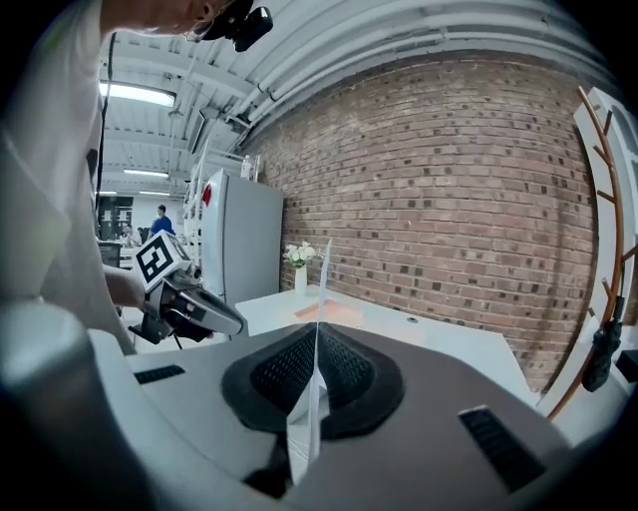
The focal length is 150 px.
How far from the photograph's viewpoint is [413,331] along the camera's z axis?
55.7 centimetres

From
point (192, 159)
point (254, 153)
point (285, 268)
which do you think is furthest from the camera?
point (192, 159)

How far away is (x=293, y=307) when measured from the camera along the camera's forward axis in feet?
2.498

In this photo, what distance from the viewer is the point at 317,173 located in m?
1.125

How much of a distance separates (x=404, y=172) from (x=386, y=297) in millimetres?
734

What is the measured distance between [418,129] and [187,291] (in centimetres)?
119.4

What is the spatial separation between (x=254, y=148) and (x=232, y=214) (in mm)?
1571

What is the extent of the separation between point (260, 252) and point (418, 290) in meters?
1.115

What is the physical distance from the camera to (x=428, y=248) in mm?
678

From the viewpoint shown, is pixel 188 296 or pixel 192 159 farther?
pixel 192 159

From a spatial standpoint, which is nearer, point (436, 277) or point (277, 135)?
point (436, 277)

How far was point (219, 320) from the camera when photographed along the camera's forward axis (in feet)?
0.602

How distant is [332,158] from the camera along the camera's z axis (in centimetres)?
102.9

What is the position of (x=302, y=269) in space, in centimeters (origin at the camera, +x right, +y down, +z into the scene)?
(-10.1, 11.5, 89.1)

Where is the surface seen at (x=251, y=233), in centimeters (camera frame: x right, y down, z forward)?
(-51.2, -13.4, 107.4)

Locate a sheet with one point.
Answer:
(322, 273)

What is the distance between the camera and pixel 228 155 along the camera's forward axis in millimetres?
1370

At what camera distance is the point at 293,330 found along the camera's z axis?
0.094 meters
